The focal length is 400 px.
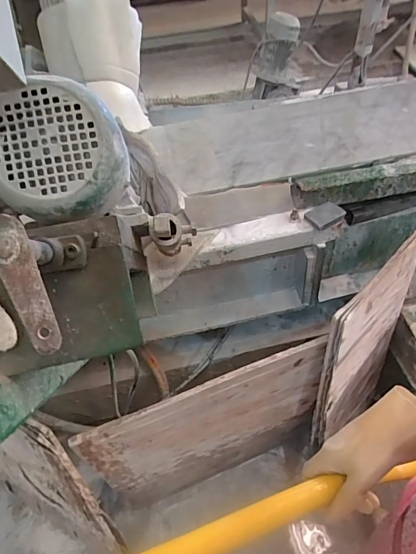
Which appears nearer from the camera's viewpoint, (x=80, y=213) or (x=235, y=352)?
(x=80, y=213)

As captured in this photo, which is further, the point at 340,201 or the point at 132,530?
the point at 132,530

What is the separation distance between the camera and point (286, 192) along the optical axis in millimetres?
880

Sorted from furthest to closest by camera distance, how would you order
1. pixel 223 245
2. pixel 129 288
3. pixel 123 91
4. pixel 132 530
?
pixel 132 530 > pixel 123 91 > pixel 223 245 > pixel 129 288

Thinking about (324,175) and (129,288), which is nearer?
(129,288)

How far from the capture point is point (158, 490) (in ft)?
3.573

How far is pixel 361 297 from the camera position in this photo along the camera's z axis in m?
0.726

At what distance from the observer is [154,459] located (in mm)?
902

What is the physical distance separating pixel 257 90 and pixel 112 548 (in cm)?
207.5

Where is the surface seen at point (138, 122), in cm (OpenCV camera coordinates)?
(-17.3, -38.6, 102.6)

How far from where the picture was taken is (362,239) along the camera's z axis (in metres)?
1.045

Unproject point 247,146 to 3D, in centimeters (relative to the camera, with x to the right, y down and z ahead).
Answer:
(9.6, -31.1, 96.9)

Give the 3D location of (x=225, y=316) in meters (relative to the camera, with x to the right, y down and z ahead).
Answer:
(0.049, 0.108, 1.077)

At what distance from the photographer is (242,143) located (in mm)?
980

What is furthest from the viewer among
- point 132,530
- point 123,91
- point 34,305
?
point 132,530

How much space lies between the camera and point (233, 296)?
1.120 meters

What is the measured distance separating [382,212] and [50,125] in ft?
2.736

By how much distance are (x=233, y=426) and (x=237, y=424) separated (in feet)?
0.049

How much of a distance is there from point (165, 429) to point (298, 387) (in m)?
0.327

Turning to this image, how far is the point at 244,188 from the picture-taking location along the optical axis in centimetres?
86.7

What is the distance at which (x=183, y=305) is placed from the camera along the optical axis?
42.62 inches

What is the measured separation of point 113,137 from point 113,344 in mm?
221

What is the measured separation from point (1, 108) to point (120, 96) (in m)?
0.624
